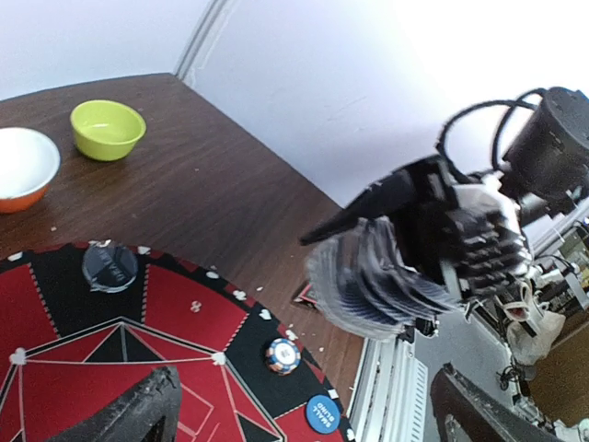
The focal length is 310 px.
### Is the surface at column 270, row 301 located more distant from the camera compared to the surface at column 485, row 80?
no

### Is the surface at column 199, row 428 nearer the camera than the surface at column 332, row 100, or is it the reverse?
the surface at column 199, row 428

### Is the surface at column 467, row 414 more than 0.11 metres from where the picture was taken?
no

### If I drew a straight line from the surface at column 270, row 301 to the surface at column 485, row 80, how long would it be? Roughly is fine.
0.62 metres

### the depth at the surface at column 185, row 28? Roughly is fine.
0.61 metres

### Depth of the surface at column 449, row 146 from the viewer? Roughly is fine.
0.63 metres

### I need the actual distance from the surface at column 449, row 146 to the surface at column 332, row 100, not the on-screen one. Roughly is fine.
0.29 metres

